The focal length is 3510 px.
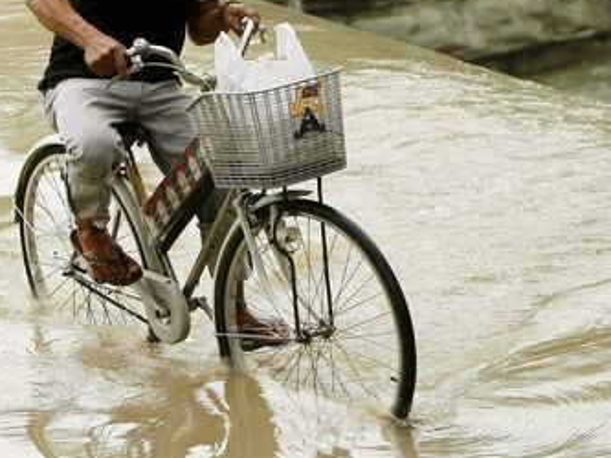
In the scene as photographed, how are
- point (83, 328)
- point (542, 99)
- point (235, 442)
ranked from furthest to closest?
point (542, 99) → point (83, 328) → point (235, 442)

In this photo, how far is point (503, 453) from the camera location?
9.77 meters

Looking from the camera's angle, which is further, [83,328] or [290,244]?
[83,328]

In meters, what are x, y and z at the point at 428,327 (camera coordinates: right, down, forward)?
(0.42, 0.34, 12.08)

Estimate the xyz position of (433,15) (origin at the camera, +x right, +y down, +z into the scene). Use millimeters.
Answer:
(904, -1505, 24725)

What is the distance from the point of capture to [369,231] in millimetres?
14186

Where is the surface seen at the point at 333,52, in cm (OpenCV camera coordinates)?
(16, -101, 1998)

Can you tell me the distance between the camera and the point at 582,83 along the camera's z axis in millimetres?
25524

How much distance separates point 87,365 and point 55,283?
1327 millimetres

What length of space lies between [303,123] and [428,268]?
3.92m

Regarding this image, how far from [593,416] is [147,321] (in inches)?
67.3

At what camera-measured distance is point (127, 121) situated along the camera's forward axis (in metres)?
10.9

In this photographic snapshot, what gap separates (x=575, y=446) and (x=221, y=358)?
1507mm

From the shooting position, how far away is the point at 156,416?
10428 mm

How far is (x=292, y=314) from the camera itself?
10474mm

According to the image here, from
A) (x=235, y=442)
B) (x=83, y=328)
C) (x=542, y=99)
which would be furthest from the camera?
(x=542, y=99)

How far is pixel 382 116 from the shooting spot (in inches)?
687

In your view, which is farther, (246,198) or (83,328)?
(83,328)

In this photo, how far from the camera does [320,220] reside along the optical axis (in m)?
9.91

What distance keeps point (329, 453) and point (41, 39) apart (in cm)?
1029

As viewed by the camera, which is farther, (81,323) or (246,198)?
(81,323)

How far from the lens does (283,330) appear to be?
10.6 meters

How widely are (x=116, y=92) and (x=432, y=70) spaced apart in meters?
8.77
